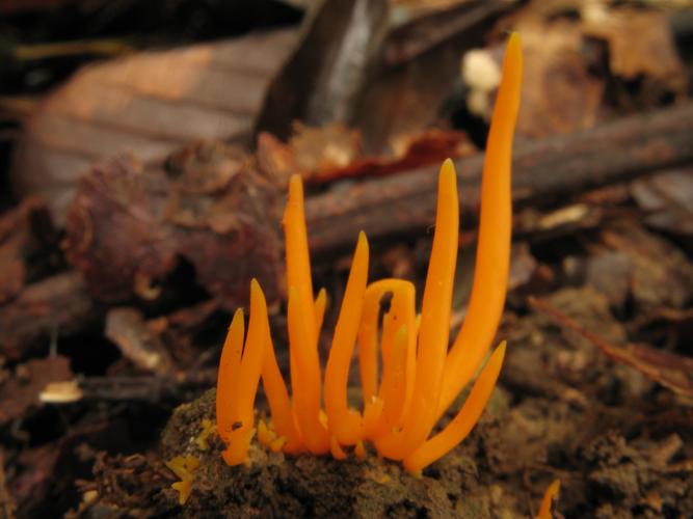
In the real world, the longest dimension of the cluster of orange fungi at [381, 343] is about 64mm.
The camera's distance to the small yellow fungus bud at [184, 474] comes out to 134mm.
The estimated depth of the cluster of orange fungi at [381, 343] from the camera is 140mm.
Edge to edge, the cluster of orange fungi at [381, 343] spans 33mm.
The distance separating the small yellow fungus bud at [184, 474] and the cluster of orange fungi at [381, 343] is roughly 31mm.
